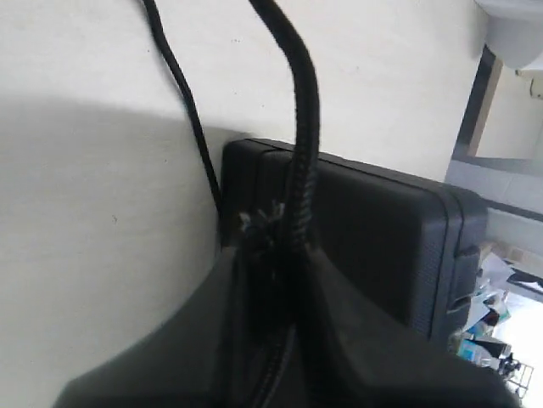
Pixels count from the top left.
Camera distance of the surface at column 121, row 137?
10.9 in

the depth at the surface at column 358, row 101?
20.2 in

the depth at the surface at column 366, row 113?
21.2 in

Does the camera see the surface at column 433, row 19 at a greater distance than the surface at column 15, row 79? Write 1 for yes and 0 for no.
1

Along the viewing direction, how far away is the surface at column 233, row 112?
13.9 in

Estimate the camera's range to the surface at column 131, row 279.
12.4 in

